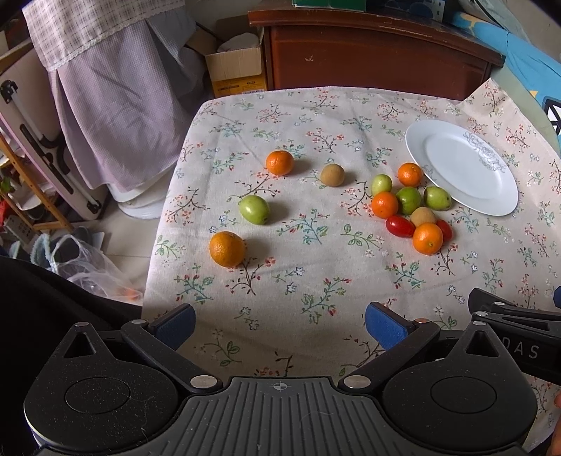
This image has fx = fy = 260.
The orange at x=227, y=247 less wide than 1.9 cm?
no
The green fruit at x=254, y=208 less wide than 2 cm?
no
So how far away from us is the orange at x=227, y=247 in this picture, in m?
~0.229 m
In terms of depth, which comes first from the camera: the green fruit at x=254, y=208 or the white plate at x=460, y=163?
the green fruit
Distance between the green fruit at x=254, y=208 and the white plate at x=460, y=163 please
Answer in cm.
~31.7 cm
